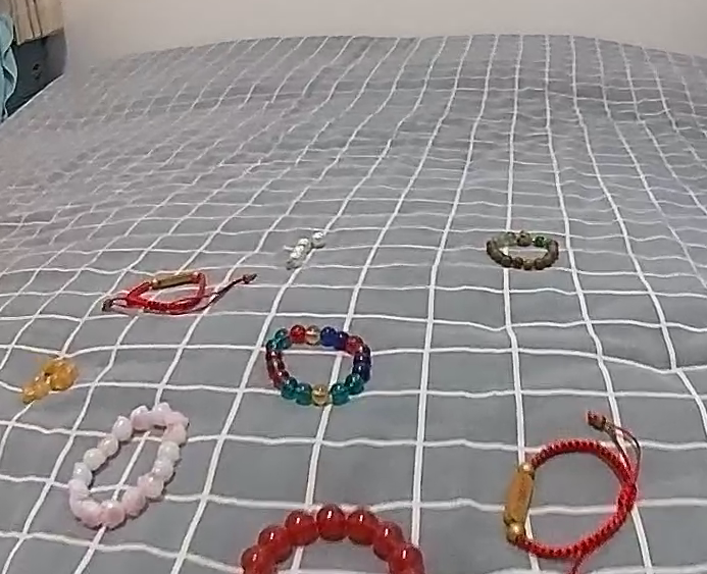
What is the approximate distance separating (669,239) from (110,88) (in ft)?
3.73

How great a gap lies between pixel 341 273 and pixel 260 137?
0.46 meters

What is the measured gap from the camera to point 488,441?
11.21 inches

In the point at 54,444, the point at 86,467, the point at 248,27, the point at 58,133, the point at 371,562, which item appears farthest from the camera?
the point at 248,27

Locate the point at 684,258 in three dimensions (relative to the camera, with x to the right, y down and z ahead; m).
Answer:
(0.256, -0.031, 0.448)

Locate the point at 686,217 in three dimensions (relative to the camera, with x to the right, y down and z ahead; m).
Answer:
(0.307, -0.077, 0.534)

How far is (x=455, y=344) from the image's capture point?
0.35m

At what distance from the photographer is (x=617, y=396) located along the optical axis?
304 mm

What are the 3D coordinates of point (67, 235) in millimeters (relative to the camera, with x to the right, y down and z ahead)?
(-297, -66, 602)

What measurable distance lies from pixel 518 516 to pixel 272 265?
285mm

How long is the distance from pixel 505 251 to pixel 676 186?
290 mm

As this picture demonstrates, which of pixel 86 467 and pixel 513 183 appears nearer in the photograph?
pixel 86 467

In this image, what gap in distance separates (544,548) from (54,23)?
1.57 m

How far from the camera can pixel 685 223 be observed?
0.52 metres

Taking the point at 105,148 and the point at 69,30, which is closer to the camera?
the point at 105,148

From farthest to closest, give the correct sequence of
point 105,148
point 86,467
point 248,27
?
point 248,27 → point 105,148 → point 86,467

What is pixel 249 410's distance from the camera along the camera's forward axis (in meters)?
0.32

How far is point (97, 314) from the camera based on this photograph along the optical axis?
1.413 ft

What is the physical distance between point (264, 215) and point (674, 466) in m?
0.42

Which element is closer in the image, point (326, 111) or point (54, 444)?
point (54, 444)

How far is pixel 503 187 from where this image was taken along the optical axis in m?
0.62

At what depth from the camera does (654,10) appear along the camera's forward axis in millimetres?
1096

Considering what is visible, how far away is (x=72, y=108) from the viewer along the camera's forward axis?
116.9cm
